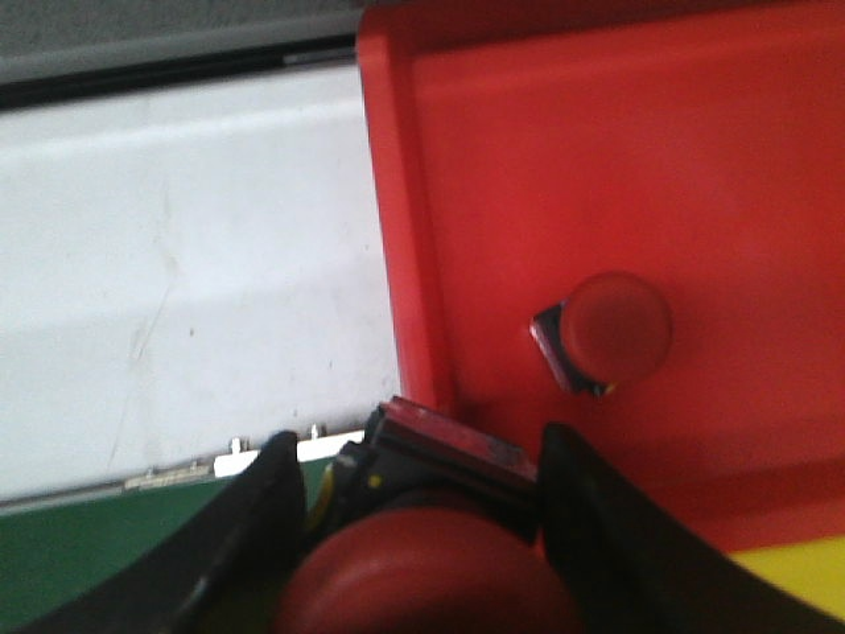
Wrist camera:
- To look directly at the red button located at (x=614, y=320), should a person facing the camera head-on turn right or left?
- Left.
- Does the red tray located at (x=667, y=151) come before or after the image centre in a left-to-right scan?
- After.
